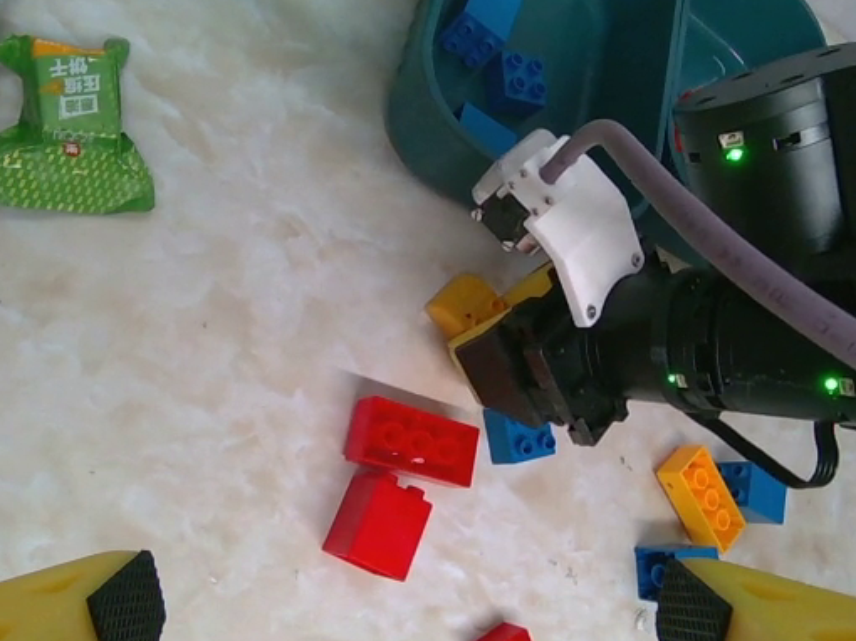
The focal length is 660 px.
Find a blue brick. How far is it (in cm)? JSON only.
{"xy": [757, 492], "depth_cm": 43.4}
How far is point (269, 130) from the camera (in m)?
0.344
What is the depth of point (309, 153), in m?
0.352
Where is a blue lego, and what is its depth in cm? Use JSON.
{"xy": [480, 29], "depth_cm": 38.5}
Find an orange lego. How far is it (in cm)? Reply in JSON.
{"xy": [690, 479], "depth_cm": 42.1}
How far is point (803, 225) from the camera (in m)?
0.198
